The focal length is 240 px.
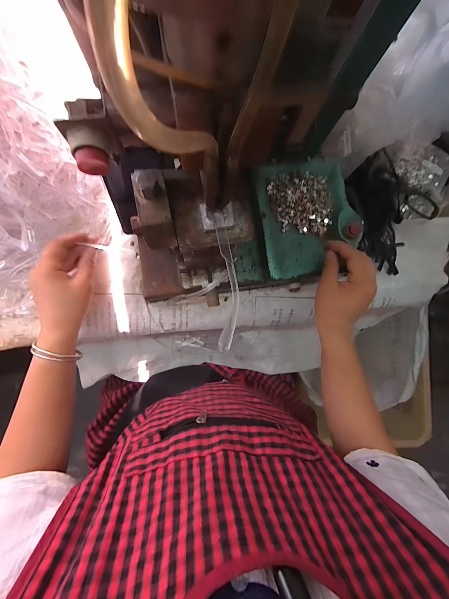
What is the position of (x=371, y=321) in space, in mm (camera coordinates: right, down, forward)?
(459, 70, 737)

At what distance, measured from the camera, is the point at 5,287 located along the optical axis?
399 mm

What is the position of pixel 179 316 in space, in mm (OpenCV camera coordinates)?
(-80, 31, 427)

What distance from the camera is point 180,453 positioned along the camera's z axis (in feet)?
0.79

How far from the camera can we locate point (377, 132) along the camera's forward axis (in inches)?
16.02

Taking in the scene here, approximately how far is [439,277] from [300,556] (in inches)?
25.48

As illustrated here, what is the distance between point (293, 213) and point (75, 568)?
467mm

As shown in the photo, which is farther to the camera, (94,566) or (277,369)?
(277,369)

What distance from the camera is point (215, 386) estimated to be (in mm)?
383

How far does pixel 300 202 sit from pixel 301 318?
0.714 feet

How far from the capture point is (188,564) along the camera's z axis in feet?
0.50

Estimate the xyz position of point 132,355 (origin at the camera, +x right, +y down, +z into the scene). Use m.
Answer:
(-0.200, 0.121, 0.512)

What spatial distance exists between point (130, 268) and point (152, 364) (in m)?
0.22

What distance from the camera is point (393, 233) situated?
0.51 metres

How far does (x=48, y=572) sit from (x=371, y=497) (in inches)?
10.17

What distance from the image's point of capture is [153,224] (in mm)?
231

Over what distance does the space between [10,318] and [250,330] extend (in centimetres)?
46.3

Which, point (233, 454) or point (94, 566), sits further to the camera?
point (233, 454)

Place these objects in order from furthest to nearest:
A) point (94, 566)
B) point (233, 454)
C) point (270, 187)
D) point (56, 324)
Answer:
point (270, 187) → point (56, 324) → point (233, 454) → point (94, 566)

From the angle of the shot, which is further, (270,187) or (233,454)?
(270,187)

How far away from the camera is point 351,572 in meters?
0.16

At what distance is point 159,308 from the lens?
42.7 cm

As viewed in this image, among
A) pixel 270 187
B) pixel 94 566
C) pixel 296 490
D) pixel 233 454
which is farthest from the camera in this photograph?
pixel 270 187
